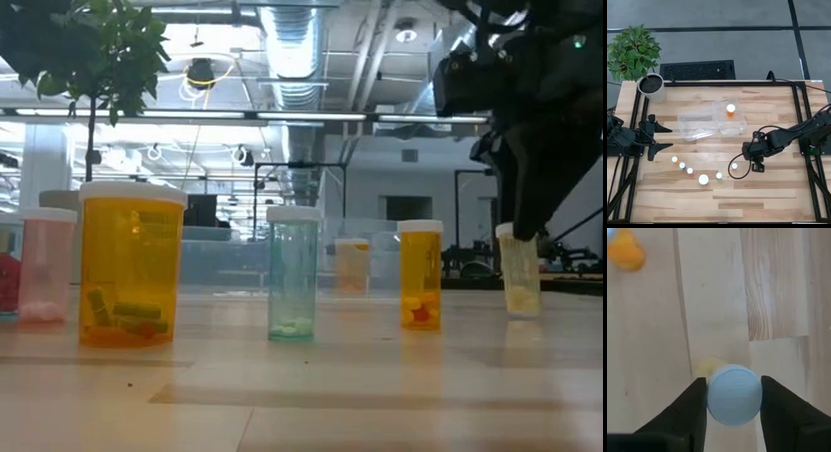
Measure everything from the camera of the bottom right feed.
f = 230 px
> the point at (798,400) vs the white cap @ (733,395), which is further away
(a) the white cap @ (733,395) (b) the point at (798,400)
(a) the white cap @ (733,395)
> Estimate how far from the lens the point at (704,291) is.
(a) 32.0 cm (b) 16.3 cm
(b) 16.3 cm
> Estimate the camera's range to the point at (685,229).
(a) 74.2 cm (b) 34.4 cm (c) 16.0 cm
(c) 16.0 cm
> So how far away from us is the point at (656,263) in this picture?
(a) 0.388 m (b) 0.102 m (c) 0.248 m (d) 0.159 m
(d) 0.159 m
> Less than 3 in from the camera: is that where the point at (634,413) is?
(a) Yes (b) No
(b) No
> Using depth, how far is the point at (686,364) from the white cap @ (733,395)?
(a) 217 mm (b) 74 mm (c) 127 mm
(b) 74 mm
